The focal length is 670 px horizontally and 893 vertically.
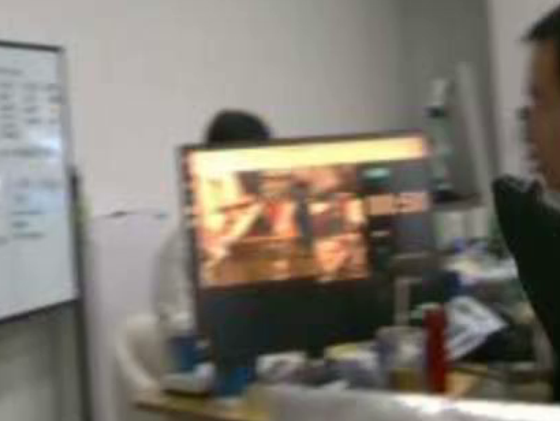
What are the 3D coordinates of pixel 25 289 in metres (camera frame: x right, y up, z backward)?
(-1.076, -0.252, -2.698)

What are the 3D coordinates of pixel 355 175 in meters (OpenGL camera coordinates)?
(0.157, 0.059, -1.511)

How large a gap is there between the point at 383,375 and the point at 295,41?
3.559 m

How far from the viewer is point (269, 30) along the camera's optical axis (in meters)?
4.541

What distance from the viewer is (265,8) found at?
450.5 centimetres

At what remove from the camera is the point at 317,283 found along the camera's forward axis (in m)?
1.493

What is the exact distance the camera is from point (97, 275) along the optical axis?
9.882 feet

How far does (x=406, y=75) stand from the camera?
6.497 metres

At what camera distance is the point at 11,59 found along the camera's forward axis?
264.7cm

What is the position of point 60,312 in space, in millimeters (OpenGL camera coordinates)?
(-1056, -370, -3107)

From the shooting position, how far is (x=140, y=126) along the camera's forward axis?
134.80 inches

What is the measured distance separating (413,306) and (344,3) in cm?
421.9

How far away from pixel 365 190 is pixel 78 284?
187.7 cm

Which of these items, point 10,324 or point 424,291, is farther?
point 10,324

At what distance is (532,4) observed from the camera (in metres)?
5.685

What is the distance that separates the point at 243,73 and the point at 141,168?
42.83 inches

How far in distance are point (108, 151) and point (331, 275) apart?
2.000 metres

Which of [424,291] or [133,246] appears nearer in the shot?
[424,291]

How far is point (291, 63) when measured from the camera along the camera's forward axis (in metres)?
4.752

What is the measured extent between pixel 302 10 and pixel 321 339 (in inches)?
144.17
